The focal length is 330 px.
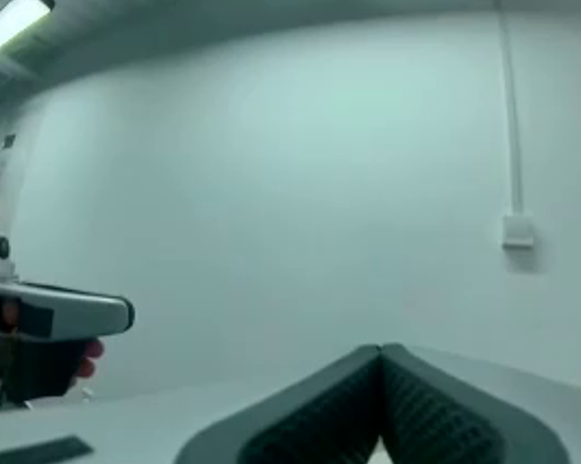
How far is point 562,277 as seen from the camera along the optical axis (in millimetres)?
734

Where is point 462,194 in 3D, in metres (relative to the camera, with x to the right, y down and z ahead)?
(0.521, -0.105, 0.901)

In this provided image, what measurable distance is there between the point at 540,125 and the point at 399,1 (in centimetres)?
78.9

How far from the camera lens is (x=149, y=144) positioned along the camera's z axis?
1585 mm

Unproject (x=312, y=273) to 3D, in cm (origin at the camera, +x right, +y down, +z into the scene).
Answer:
(6.9, 13.7, 109.2)

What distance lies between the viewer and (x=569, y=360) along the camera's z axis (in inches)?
27.37

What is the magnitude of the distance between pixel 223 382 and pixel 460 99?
1.30 m

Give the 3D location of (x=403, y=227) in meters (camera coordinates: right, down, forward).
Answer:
(0.347, -0.008, 0.974)

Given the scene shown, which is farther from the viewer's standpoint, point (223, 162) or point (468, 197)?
point (223, 162)

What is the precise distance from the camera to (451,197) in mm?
916

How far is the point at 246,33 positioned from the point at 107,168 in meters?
1.01

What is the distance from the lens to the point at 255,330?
1.16 meters

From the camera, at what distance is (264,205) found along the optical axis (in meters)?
1.22

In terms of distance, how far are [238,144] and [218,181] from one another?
0.550 ft

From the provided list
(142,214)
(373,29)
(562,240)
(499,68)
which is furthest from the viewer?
(142,214)

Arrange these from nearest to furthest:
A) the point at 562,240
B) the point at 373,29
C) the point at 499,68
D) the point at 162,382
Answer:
the point at 562,240 < the point at 499,68 < the point at 373,29 < the point at 162,382

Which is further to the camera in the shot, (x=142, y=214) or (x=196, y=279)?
(x=142, y=214)

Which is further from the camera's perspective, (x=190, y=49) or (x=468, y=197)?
(x=190, y=49)

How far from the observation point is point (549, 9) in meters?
0.81

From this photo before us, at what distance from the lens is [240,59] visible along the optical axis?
1.41 metres

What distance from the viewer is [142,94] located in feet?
5.58

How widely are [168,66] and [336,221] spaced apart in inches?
51.33

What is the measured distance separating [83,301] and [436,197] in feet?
3.10
